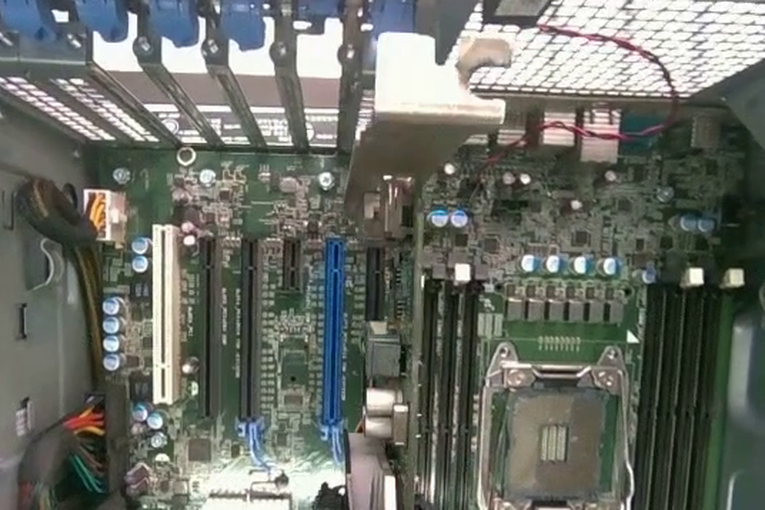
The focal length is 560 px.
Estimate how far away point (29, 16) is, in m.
0.15
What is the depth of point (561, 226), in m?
0.28
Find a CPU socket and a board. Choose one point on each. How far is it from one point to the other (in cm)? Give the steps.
CPU socket: pixel (550, 443), depth ≈ 29.1 cm
Board: pixel (558, 273), depth ≈ 28.2 cm
Gap in the image plane ≈ 8.7 cm
Depth gap = 29.1 - 28.2 = 0.9 cm
Distance = sqrt(gap in the image plane^2 + depth gap^2) = sqrt(8.7^2 + 0.9^2) = 8.7 cm
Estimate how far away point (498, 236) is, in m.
0.28
